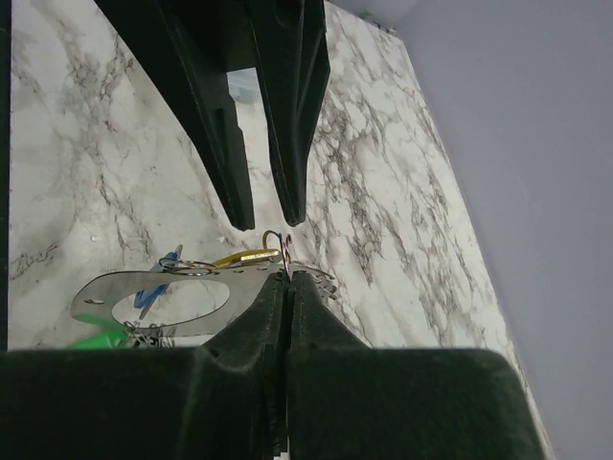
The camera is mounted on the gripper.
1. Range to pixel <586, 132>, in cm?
59.1 cm
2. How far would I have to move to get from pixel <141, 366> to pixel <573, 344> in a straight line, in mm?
745 mm
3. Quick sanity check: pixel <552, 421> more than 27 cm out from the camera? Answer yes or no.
Yes
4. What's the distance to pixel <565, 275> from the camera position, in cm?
61.4 cm
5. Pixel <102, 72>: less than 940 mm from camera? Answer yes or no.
Yes
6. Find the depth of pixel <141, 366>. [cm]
3.2 cm
